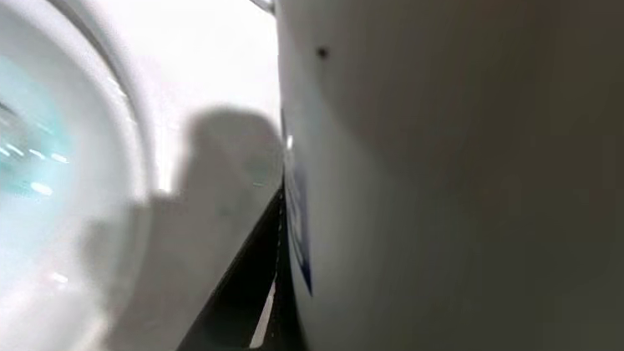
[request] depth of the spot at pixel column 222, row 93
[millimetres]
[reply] 324 mm
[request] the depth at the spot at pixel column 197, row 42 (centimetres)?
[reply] 32 cm
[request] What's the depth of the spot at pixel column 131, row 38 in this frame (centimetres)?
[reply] 31 cm
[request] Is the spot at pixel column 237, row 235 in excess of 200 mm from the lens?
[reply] yes
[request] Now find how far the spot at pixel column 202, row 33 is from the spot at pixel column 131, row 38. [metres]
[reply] 0.04 m
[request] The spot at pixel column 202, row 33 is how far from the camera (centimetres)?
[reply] 32 cm
